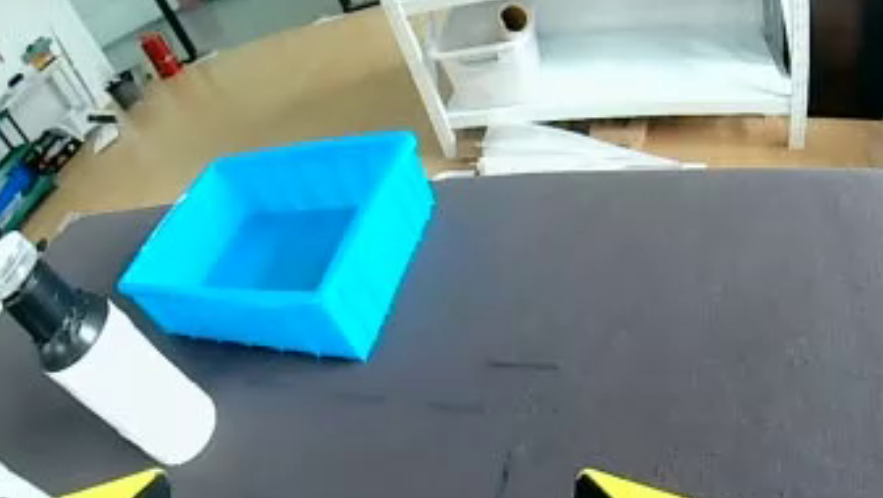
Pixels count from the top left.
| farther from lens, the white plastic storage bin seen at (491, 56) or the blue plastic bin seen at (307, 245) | the white plastic storage bin |
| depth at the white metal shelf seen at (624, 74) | 1466 mm |
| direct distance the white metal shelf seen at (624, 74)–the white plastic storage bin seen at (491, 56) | 414 mm |
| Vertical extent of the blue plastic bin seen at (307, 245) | 72 mm |
